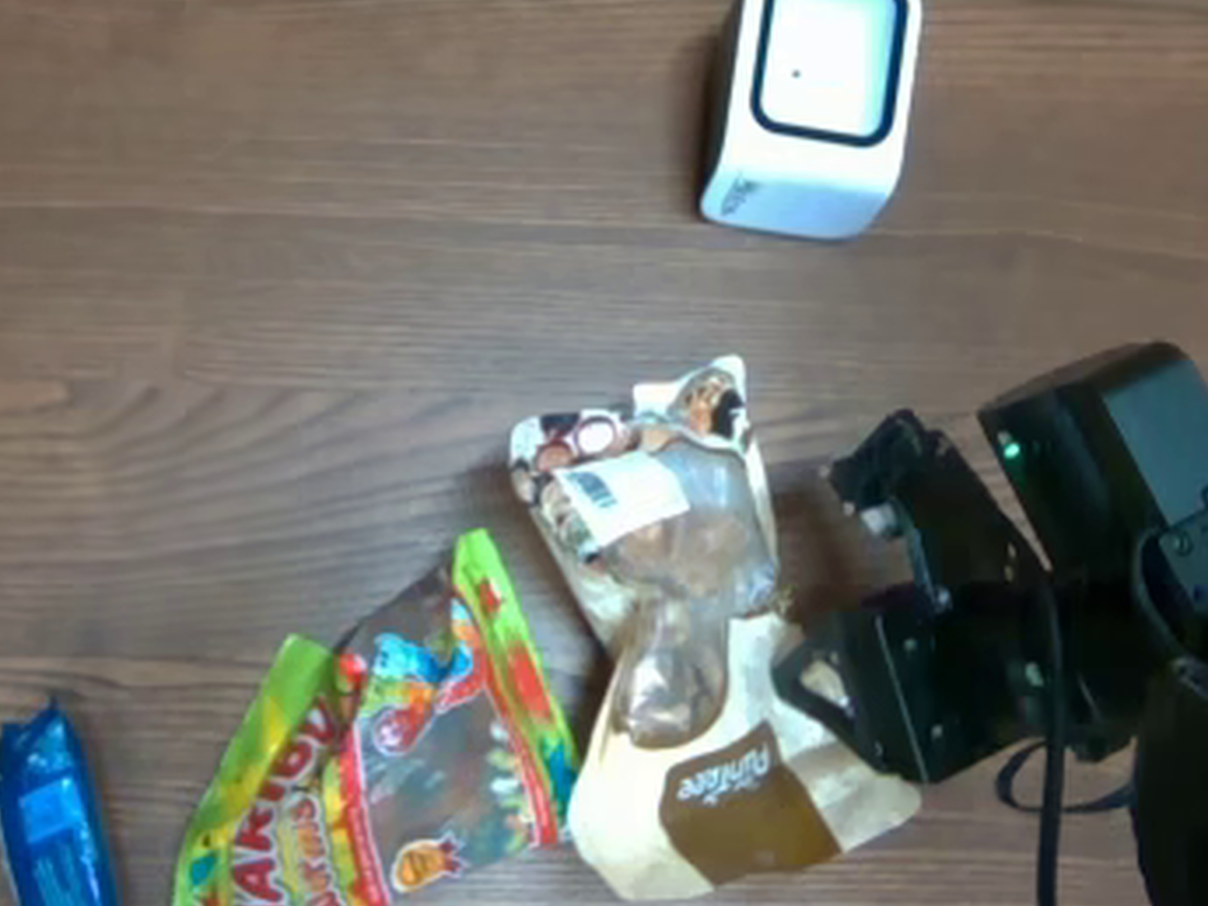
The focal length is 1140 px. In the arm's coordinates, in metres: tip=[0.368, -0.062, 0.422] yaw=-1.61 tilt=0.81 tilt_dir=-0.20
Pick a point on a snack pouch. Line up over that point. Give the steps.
Snack pouch: pixel (393, 778)
Where the gripper would land: (362, 726)
Error right in the image ~ 0.014 m
Error up in the image ~ -0.019 m
Image right, in the arm's axes = (cos(yaw), sin(yaw)) = (cos(-1.61), sin(-1.61)) = (-0.039, -0.999)
Image up, in the arm's axes = (-sin(yaw), cos(yaw)) = (0.999, -0.039)
Move = error right * image right + error up * image up = 0.014 * (-0.039, -0.999) + (-0.019) * (0.999, -0.039) = (-0.020, -0.013) m
Target = tip + move = (0.368, -0.062) + (-0.020, -0.013) = (0.348, -0.075) m
Length of the move = sqrt((-0.020)**2 + (-0.013)**2) = 0.024 m
Lined up before the move (within 0.02 m)? 0.024 >= 0.02, so no
